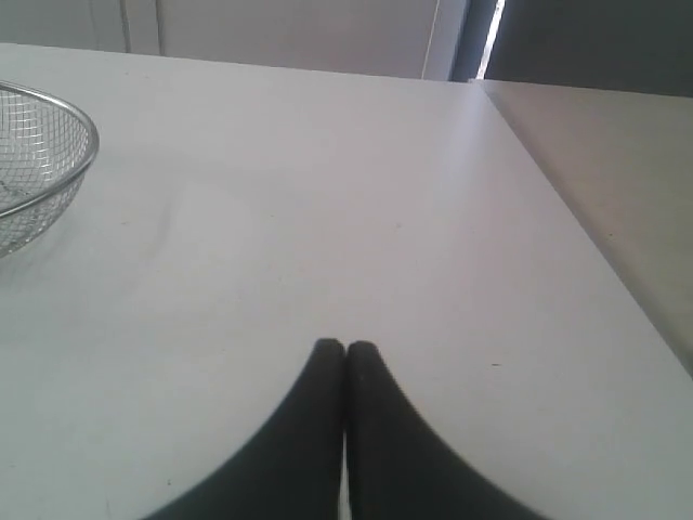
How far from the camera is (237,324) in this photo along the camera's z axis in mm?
320

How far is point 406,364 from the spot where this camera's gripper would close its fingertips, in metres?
0.20

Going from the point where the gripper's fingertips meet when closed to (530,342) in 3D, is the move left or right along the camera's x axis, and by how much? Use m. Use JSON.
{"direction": "right", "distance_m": 0.111}

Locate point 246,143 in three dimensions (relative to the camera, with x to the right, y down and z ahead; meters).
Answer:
(-0.089, -0.085, 0.483)

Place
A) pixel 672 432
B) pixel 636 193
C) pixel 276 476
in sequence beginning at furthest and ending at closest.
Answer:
pixel 636 193
pixel 672 432
pixel 276 476

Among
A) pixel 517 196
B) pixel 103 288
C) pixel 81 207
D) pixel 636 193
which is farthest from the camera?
pixel 636 193

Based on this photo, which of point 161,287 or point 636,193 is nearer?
point 161,287

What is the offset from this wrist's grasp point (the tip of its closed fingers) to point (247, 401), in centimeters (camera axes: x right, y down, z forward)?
(-5.2, 5.2, 15.9)

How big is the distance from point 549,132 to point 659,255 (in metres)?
0.21

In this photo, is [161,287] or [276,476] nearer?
[276,476]

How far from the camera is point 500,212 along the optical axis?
43.4cm

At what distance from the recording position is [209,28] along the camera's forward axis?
0.84 metres

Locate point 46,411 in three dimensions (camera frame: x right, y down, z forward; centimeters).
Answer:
(-14.7, 8.6, 26.5)

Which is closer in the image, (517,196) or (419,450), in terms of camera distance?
(419,450)

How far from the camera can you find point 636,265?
1.355ft

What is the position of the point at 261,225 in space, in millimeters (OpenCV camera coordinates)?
(-62, -8, 394)

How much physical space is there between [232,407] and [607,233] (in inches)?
13.29

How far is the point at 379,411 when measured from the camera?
0.08 m

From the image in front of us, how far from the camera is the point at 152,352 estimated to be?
29.8 cm

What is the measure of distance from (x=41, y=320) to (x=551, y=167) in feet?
1.49

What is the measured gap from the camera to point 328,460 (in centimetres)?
6.9

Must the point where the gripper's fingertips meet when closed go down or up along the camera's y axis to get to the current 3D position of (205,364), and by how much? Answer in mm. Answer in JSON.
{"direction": "down", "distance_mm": 36}

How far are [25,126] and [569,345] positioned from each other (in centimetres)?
42.0

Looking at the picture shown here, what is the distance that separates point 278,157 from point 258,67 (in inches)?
8.42

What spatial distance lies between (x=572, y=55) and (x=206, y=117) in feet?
2.10

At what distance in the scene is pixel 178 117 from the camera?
0.51 m

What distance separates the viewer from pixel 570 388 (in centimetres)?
30.3
